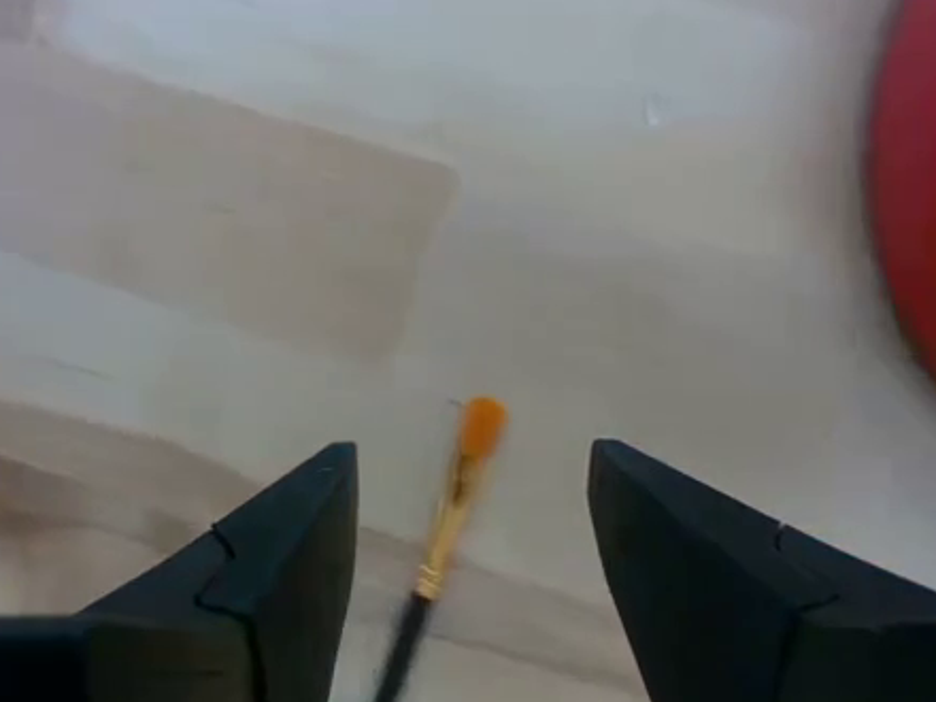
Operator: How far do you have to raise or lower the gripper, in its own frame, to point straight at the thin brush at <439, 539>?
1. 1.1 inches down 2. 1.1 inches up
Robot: 1
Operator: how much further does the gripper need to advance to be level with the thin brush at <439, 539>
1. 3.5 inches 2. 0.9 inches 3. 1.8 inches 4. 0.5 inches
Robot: 2
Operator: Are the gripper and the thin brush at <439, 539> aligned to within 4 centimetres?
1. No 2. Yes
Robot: 2
